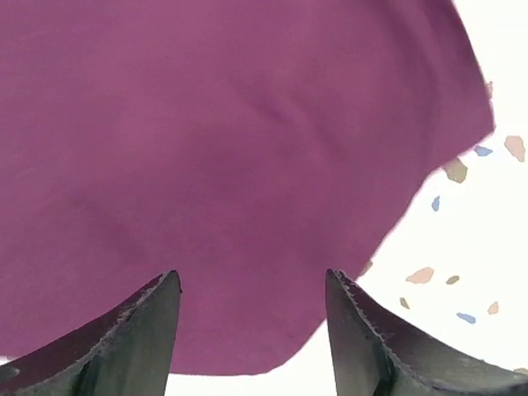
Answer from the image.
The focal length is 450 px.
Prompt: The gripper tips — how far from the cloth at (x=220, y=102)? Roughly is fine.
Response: 0.12 m

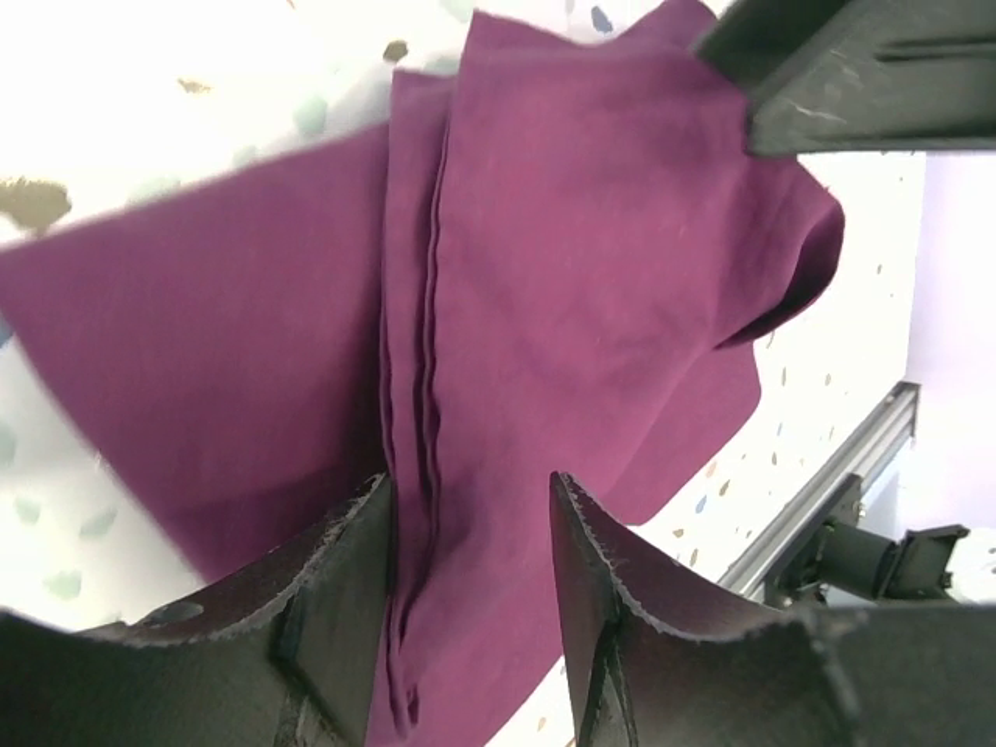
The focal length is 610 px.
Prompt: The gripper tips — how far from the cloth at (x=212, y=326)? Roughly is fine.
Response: 0.07 m

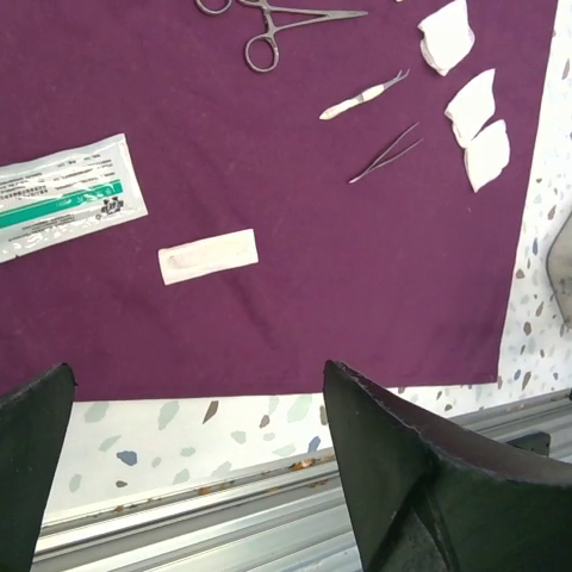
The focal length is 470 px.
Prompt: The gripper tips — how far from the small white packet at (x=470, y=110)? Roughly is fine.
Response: 0.43 m

